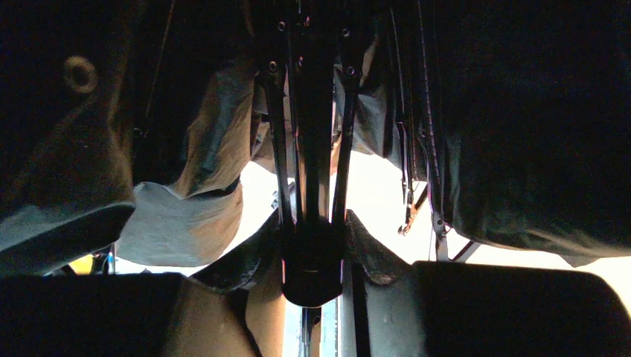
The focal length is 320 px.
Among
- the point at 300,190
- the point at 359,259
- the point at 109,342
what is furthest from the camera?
the point at 300,190

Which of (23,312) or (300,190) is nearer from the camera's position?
(23,312)

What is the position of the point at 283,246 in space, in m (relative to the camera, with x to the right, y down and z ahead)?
(-0.010, 0.025, 0.115)

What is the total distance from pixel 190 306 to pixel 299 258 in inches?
3.14

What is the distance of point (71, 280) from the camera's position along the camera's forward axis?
0.034m

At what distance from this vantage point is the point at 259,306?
0.229 feet

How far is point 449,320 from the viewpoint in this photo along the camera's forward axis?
0.103 feet

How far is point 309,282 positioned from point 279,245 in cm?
2.4

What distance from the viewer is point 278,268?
102mm

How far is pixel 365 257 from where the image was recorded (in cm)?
8.6

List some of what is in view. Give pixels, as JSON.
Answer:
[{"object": "umbrella", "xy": [186, 216]}]

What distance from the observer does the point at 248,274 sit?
0.074m

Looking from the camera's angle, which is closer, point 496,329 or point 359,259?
point 496,329

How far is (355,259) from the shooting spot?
0.086 m

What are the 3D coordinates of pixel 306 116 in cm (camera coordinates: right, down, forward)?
(-0.2, -1.9, 10.3)

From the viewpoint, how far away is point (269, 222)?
0.391 feet

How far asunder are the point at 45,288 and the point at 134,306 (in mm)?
10
